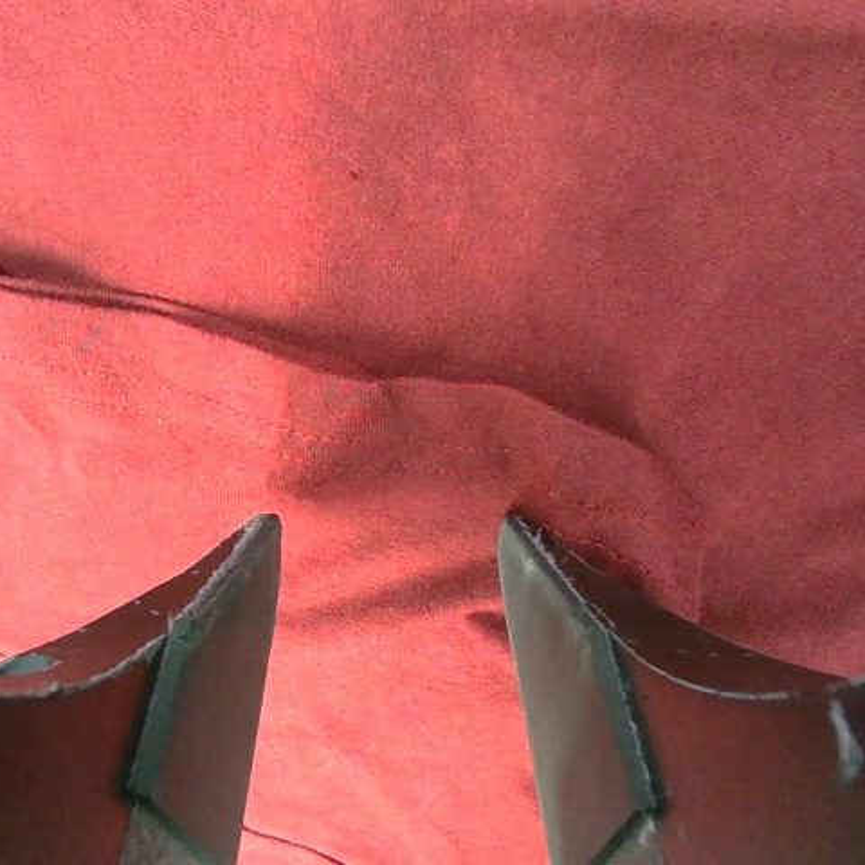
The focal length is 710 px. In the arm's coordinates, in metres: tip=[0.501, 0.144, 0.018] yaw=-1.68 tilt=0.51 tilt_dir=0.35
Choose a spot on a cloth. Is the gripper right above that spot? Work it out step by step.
Cloth: pixel (390, 181)
Spot straight below the gripper: (395, 516)
Gap right in the image ≈ 0.000 m
Gap up in the image ≈ 0.069 m
Image right, in the arm's axes = (cos(yaw), sin(yaw)) = (cos(-1.68), sin(-1.68)) = (-0.109, -0.994)
Image up, in the arm's axes = (-sin(yaw), cos(yaw)) = (0.994, -0.109)
Move = gap right · image right + gap up · image up = 0.000 · (-0.109, -0.994) + 0.069 · (0.994, -0.109) = (0.069, -0.008) m
Target = tip + move = (0.501, 0.144) + (0.069, -0.008) = (0.570, 0.136) m
Distance to move = √(0.069² + (-0.008)²) = 0.069 m
Lined up (within 0.02 m)? 0.069 ≥ 0.02, so no
